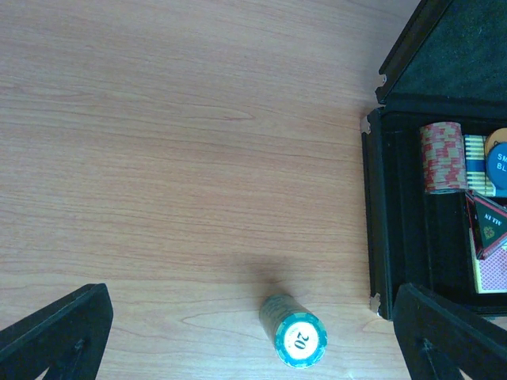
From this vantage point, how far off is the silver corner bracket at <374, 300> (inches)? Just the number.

11.8

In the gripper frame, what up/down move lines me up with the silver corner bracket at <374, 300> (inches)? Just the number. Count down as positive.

+6.0

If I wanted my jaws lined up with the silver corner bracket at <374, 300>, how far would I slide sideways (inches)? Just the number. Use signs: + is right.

+4.7

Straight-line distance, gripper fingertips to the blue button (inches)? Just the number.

13.4

